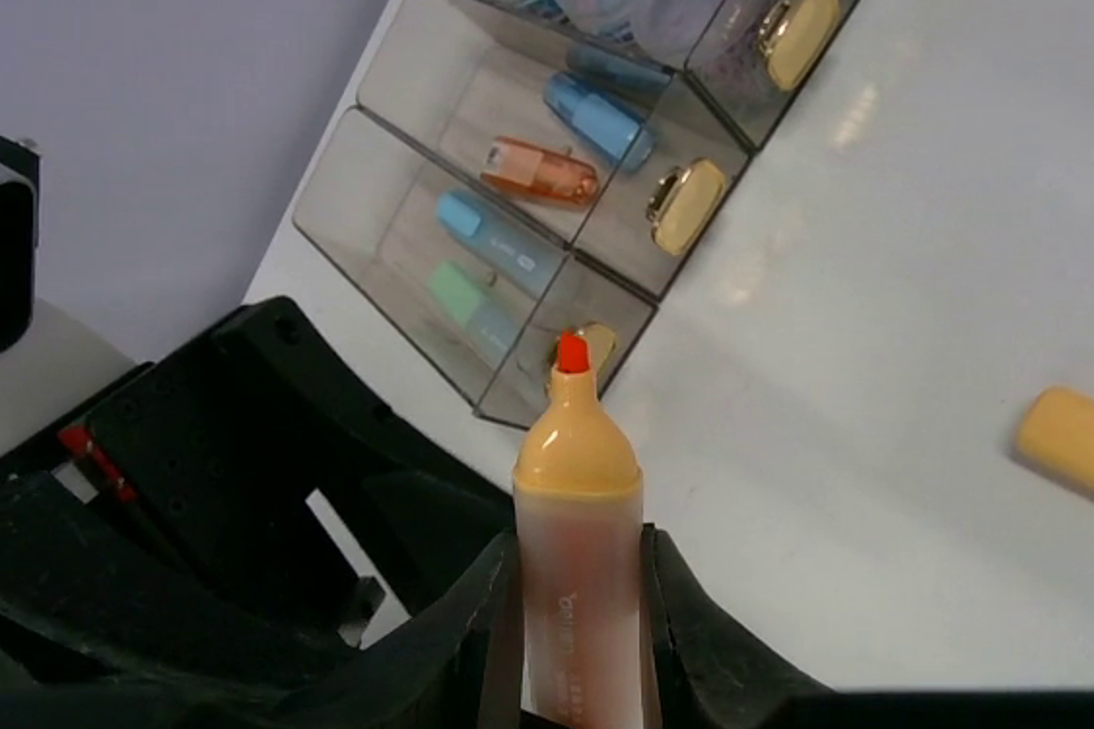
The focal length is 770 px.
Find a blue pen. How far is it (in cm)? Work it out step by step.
Position in the image: (593, 115)
Edges: (584, 138), (612, 101)
Span in pixels = sqrt((612 - 584)^2 + (138 - 101)^2) = 46 px
True span ≈ 2.2 cm
Distance from the camera = focal length * true span / span in pixels = 770 * 2.2 / 46 = 36.8 cm
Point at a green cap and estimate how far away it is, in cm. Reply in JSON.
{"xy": [449, 284], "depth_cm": 41.4}
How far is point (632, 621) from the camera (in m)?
0.150
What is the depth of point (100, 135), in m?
0.502
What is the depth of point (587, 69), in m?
0.376
